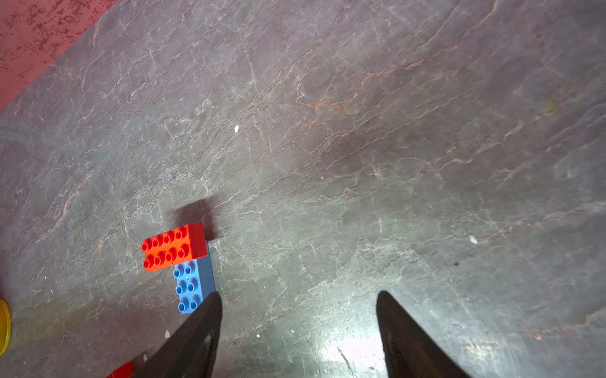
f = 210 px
Distance of the surface at (549, 349) from the lens (centimeters)?
13.6

What's the range from the camera to the surface at (90, 237) (centimeters)?
31.8

Distance of the surface at (49, 218) relative to the surface at (234, 362) (centimeters)?
41.0

Give me the depth of the surface at (111, 316). Report lengths in centimeters.
28.8

Estimate the distance from the camera to the surface at (430, 263). Report lengths in centimeters.
16.2

Is the surface at (234, 362) nearer to the camera than the surface at (49, 218), or the other way round?
surface at (234, 362)

